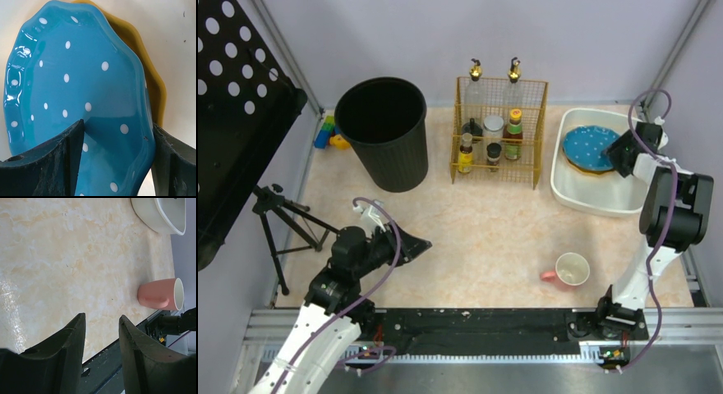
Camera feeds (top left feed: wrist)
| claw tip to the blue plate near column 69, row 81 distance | 5.2cm. |
